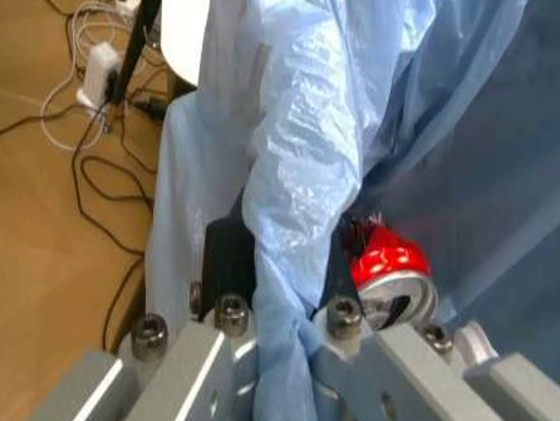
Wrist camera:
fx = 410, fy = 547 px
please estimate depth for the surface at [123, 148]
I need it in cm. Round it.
121 centimetres
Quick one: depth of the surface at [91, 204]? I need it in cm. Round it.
107 centimetres
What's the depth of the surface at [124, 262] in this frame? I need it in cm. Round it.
104 centimetres
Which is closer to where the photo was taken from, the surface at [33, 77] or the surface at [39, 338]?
the surface at [39, 338]
